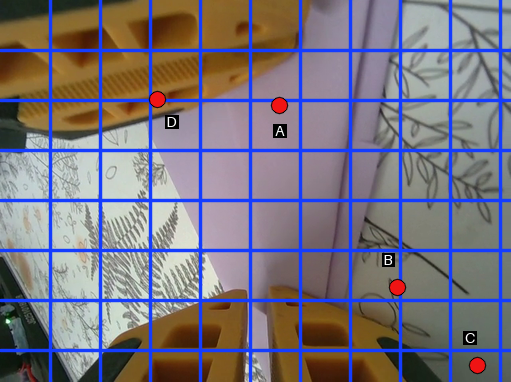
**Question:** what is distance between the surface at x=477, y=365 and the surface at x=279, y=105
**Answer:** Straight line: 2.8in.

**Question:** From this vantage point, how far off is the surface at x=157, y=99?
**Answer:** The camera is 3.1in from the surface at x=157, y=99.

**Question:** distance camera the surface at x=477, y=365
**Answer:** 2.5in.

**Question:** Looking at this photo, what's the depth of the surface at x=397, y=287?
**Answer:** 2.8in from the camera.

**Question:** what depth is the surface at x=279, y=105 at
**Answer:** Close to 3.2in.

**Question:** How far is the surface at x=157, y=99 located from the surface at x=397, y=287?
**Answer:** Roughly 2.9in.

